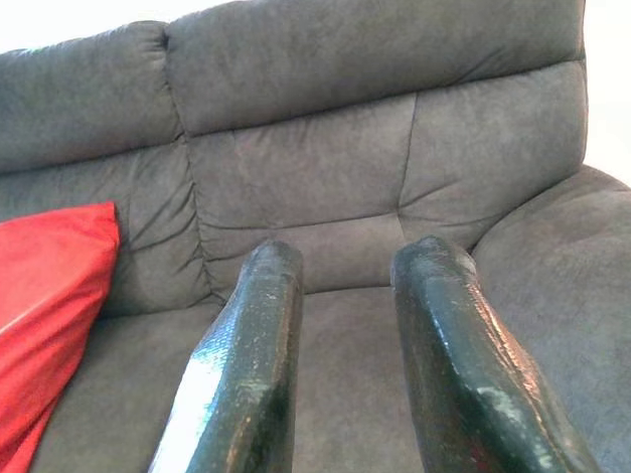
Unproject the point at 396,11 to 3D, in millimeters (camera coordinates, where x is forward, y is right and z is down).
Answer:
(599, 119, -334)

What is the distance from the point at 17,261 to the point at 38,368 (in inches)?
9.41

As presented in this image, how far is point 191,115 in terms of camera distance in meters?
0.724

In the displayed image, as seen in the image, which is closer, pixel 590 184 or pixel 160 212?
pixel 590 184

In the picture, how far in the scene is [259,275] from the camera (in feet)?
0.252

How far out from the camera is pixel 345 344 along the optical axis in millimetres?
584

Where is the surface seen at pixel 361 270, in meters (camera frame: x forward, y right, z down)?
(0.706, 0.080, 0.058)

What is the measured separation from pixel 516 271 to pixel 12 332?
720 millimetres

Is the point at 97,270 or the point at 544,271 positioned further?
the point at 97,270

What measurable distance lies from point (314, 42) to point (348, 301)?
16.37 inches

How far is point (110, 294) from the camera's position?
785 mm

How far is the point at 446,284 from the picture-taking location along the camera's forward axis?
0.069m

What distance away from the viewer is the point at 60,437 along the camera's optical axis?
0.546 meters

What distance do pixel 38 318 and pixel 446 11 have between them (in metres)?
0.760

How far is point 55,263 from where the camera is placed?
698mm

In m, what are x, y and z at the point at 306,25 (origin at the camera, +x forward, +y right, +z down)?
(0.621, -0.014, -0.324)

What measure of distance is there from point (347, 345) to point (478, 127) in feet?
1.301

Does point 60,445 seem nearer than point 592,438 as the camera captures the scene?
No

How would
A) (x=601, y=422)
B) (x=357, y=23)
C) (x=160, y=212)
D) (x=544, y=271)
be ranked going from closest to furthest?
1. (x=601, y=422)
2. (x=544, y=271)
3. (x=357, y=23)
4. (x=160, y=212)

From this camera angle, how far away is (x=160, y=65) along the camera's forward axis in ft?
2.318

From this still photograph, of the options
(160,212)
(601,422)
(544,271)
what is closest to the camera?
(601,422)

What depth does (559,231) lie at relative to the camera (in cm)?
56.3

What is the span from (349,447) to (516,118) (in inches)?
21.09
